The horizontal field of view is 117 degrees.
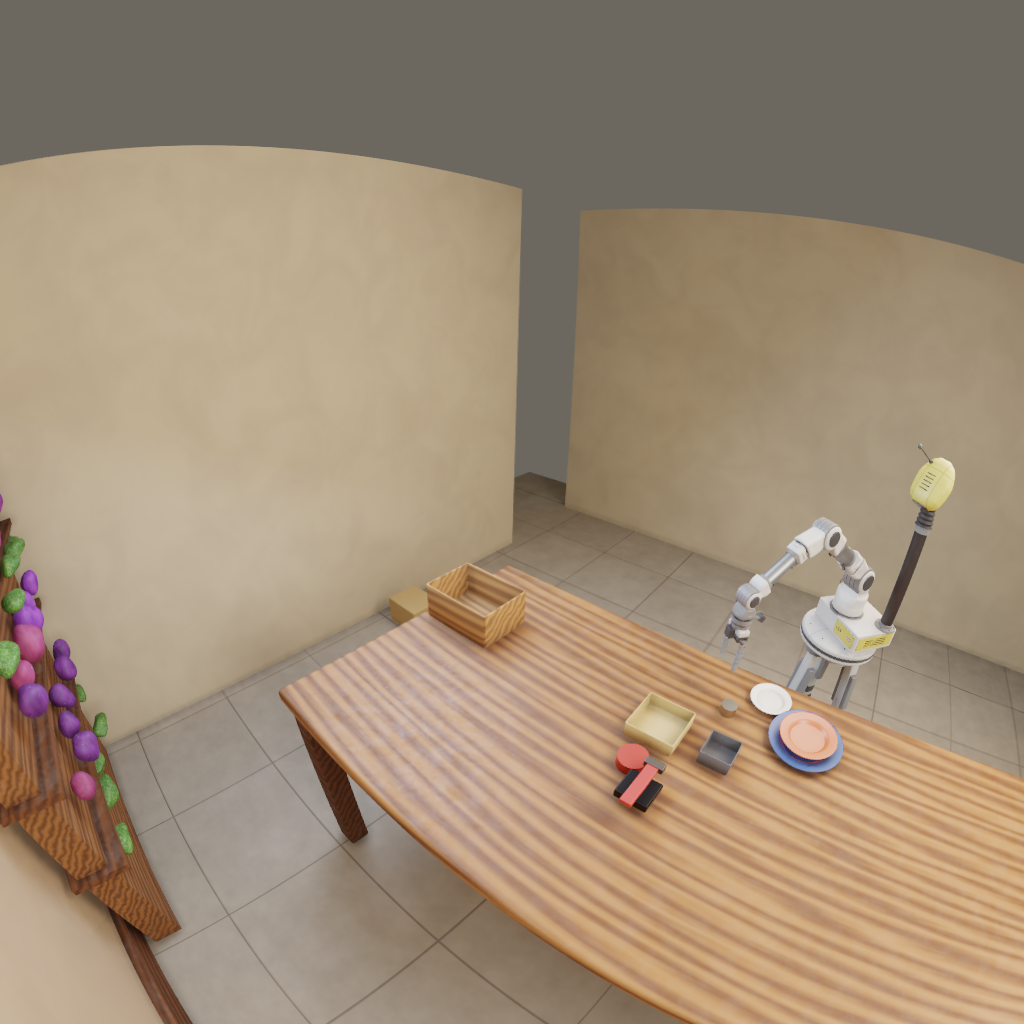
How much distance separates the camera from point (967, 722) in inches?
80.71

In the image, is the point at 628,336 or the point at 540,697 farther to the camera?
the point at 628,336

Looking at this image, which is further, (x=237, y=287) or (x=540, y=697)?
(x=237, y=287)

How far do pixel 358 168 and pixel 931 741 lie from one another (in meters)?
4.620

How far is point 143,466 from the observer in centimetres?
185.0

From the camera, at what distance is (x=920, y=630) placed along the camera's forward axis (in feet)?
9.568

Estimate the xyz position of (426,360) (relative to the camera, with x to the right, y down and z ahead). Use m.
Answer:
(-0.532, -0.943, 2.983)

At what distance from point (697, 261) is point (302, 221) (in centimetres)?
283.5

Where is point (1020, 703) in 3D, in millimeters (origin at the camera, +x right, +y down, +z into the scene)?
(3650, 1375, 2046)

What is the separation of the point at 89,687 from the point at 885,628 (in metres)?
3.569

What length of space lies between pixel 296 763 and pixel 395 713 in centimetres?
117.6

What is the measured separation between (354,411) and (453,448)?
0.865 meters

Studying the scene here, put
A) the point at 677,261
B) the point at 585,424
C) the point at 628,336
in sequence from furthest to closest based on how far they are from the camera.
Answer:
the point at 585,424
the point at 628,336
the point at 677,261

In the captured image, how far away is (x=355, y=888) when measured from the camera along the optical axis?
1.522 metres

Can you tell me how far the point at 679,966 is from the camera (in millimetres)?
684

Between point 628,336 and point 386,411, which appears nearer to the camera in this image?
point 386,411

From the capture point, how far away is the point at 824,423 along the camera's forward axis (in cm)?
310.8

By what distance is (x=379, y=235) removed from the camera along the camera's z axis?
95.43 inches

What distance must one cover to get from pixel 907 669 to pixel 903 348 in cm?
221.5

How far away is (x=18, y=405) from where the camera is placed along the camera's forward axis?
1.300 metres

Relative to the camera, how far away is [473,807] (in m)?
1.094

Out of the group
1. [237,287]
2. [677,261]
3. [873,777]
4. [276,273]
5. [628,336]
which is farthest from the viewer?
[628,336]

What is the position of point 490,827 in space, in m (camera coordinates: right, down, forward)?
(-0.052, 0.762, 1.041)
